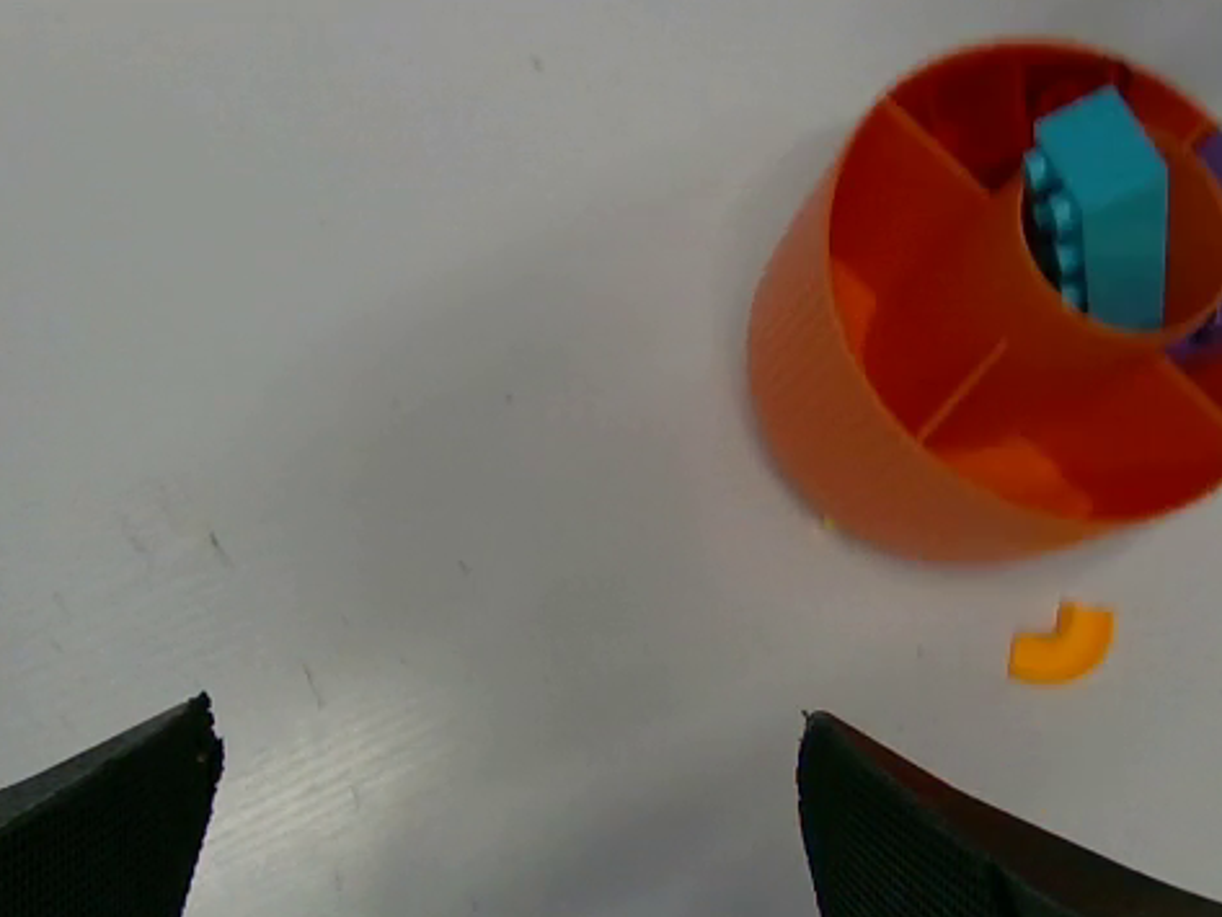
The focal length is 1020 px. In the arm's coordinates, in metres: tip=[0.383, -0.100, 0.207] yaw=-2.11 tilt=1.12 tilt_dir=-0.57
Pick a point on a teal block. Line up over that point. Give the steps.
Teal block: at (1099, 156)
Going straight down, the gripper lands at: (494, 799)
Error right in the image ≈ 0.140 m
Error up in the image ≈ 0.146 m
Image right, in the arm's axes = (cos(yaw), sin(yaw)) = (cos(-2.11), sin(-2.11)) = (-0.513, -0.858)
Image up, in the arm's axes = (-sin(yaw), cos(yaw)) = (0.858, -0.513)
Move = error right * image right + error up * image up = 0.140 * (-0.513, -0.858) + 0.146 * (0.858, -0.513) = (0.053, -0.195) m
New position = tip + move = (0.383, -0.100) + (0.053, -0.195) = (0.436, -0.295) m
Length of the move = sqrt(0.053^2 + (-0.195)^2) = 0.202 m
Lined up before moving (within 0.02 m)? 0.202 >= 0.02, so no
